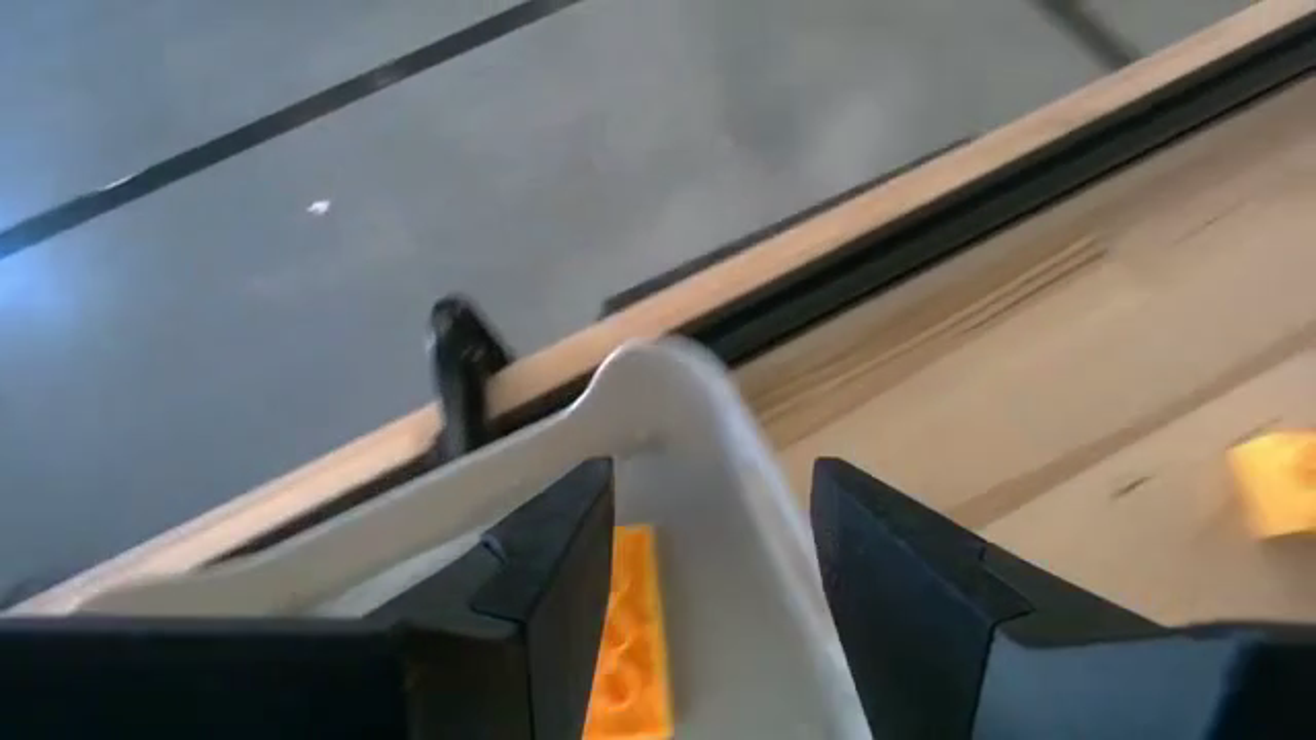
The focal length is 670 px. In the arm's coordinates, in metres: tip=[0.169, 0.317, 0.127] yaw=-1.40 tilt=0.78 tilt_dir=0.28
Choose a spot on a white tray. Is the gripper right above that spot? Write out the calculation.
White tray: pixel (689, 412)
Spot straight below the gripper: (734, 591)
Error right in the picture ≈ -0.012 m
Error up in the picture ≈ 0.054 m
Picture right, in the arm's axes = (cos(yaw), sin(yaw)) = (cos(-1.40), sin(-1.40)) = (0.170, -0.985)
Picture up, in the arm's axes = (-sin(yaw), cos(yaw)) = (0.985, 0.170)
Move = error right × picture right + error up × picture up = -0.012 × (0.170, -0.985) + 0.054 × (0.985, 0.170) = (0.051, 0.021) m
Target = tip + move = (0.169, 0.317) + (0.051, 0.021) = (0.220, 0.338) m
Distance to move = √(0.051² + 0.021²) = 0.055 m
Lined up (within 0.02 m)? 0.055 ≥ 0.02, so no
